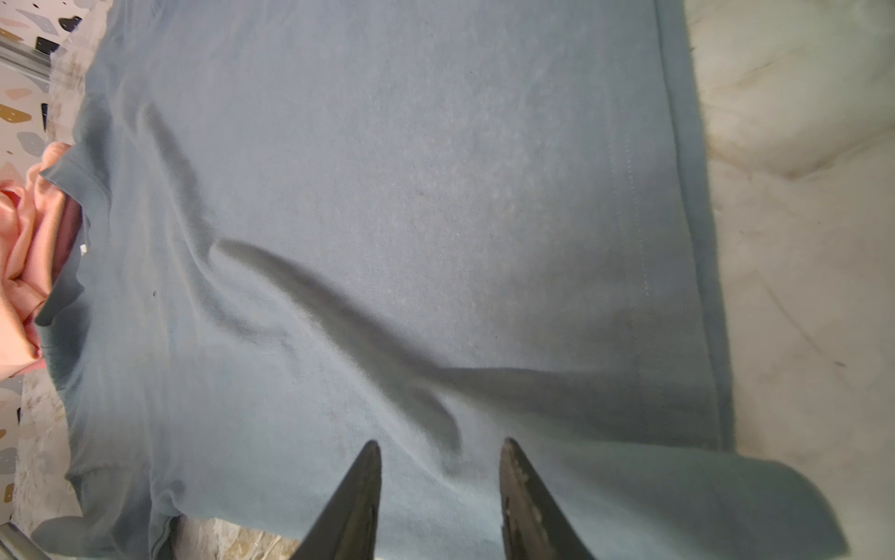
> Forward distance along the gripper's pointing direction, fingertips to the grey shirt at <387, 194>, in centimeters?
Looks like 12 cm.
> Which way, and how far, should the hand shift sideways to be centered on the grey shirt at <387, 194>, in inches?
My estimate is 1 in to the left.
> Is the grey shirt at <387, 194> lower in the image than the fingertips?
No.
